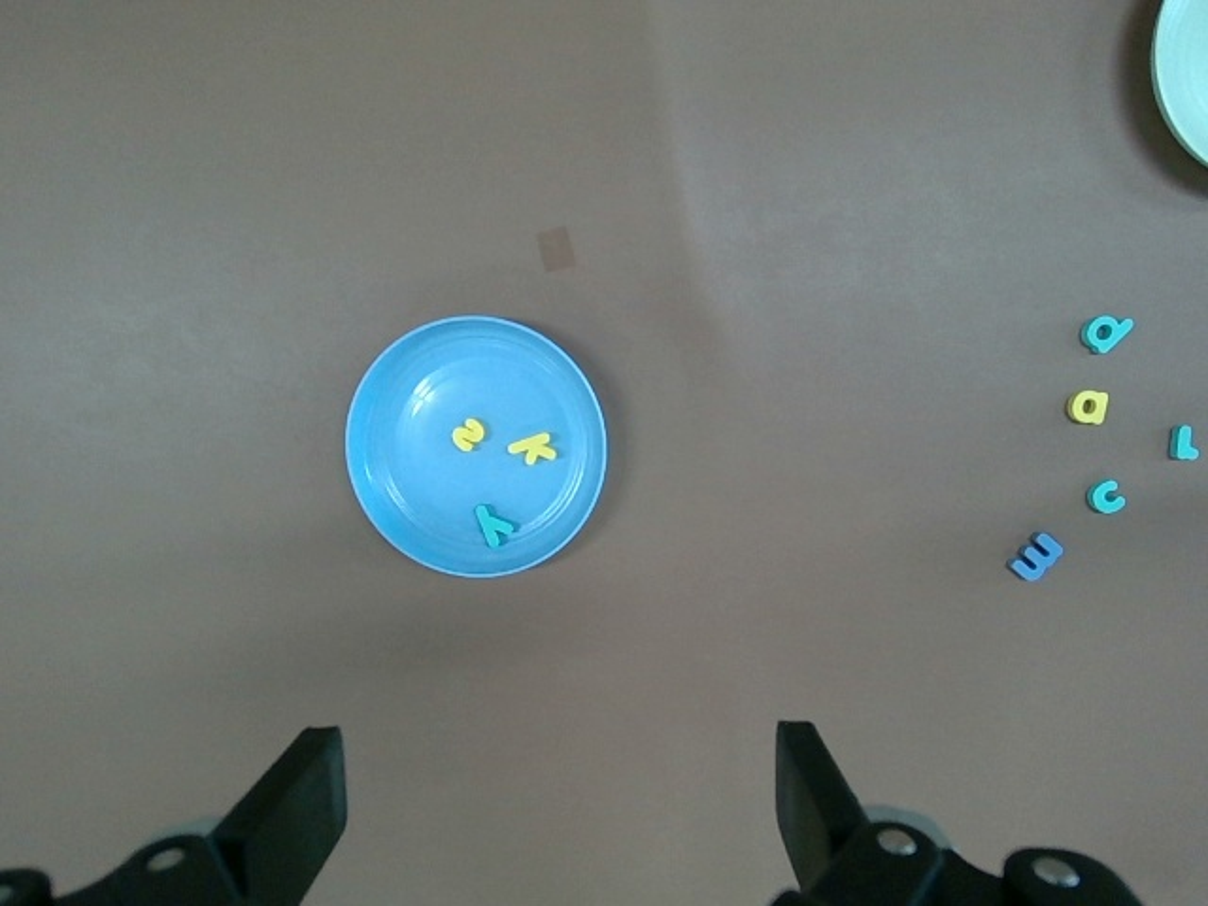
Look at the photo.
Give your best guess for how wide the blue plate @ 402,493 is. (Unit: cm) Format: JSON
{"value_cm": 19.9}

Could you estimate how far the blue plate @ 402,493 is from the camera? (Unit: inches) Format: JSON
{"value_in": 22.5}

